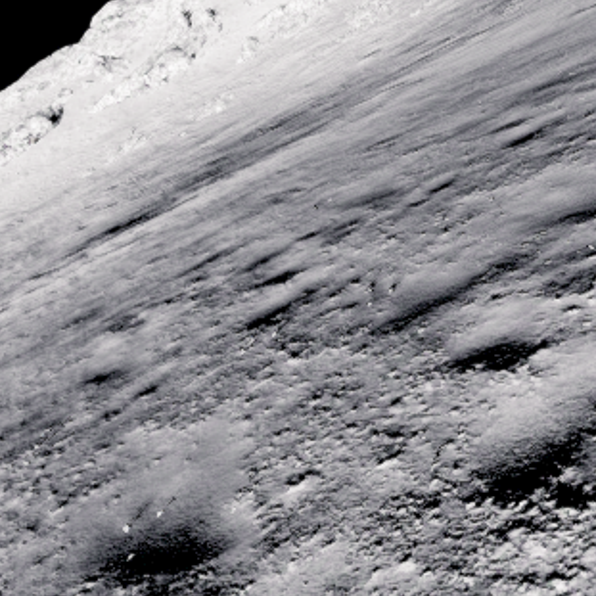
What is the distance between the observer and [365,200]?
8.83 m

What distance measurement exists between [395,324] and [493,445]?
185cm

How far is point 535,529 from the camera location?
2.70m

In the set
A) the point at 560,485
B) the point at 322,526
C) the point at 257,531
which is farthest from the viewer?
the point at 257,531

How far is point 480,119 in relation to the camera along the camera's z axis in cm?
982

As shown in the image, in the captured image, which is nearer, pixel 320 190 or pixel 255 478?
pixel 255 478

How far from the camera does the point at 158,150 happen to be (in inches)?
1804

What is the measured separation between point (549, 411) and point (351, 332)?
7.50ft

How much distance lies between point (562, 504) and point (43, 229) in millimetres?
42603

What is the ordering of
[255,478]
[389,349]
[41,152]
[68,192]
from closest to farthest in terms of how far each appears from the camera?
[255,478], [389,349], [68,192], [41,152]

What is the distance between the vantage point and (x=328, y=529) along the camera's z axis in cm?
341

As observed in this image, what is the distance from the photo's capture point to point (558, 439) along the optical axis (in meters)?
3.04

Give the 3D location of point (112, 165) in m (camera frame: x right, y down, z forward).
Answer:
(-14.07, -10.51, 49.54)

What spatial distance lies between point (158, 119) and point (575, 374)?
53.4 meters

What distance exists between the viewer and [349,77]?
32.0 m

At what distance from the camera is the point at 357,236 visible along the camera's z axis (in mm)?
7571

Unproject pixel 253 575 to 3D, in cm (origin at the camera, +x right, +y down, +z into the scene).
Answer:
(-20, 141, 342)

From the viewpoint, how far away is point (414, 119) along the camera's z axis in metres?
12.8

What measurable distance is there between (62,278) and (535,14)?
17.4 meters

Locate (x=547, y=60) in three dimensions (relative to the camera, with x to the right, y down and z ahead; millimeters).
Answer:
(5100, -4878, 11525)

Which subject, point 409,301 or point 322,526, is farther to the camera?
point 409,301

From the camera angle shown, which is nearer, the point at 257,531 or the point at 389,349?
the point at 257,531

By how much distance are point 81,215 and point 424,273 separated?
116 ft
